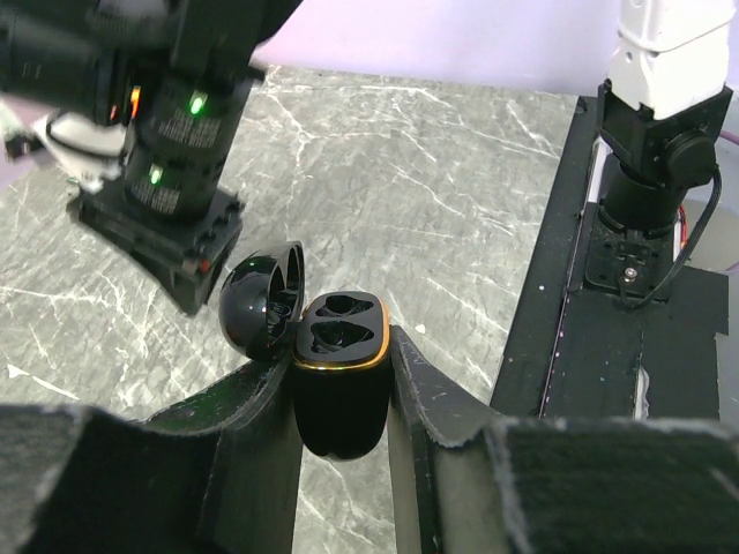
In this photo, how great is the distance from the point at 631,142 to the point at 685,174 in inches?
1.86

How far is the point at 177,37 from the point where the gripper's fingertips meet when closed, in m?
0.17

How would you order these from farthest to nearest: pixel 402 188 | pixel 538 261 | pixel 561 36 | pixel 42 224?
pixel 561 36, pixel 42 224, pixel 402 188, pixel 538 261

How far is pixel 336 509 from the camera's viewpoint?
0.31 meters

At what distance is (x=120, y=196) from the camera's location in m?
0.30

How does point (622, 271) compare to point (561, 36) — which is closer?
point (622, 271)

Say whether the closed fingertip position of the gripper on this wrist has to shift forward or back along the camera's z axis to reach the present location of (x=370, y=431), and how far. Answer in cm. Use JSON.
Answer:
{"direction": "back", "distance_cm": 3.7}

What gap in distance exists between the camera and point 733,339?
35.6 centimetres

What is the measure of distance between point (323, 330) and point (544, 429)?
0.305 feet

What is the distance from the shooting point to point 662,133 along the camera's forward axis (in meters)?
0.33

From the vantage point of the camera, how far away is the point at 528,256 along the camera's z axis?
0.44 m

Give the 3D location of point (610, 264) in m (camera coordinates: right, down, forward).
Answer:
(0.219, -0.014, 0.407)

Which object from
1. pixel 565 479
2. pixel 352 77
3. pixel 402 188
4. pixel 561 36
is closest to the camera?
pixel 565 479

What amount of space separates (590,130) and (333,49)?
0.44 m

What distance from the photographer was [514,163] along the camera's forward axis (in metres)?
0.53

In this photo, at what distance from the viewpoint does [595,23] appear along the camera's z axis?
0.58 meters

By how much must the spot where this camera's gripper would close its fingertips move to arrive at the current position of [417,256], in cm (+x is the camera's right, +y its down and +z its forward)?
(5.6, -4.1, 30.7)

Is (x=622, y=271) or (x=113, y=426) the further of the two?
(x=622, y=271)

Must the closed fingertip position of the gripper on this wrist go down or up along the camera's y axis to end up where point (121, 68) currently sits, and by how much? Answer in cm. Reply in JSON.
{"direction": "up", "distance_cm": 12.4}

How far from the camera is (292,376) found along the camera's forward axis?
0.11 metres

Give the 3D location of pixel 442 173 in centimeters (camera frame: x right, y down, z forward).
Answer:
(8.9, -12.6, 53.5)

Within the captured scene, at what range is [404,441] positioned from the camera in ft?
0.25

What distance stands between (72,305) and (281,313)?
0.46 m

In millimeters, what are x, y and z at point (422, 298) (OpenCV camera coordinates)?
(50, 17, 422)

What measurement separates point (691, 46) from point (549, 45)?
1.239ft

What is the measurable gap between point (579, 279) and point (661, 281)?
6.5cm

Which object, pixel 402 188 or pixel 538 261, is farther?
pixel 402 188
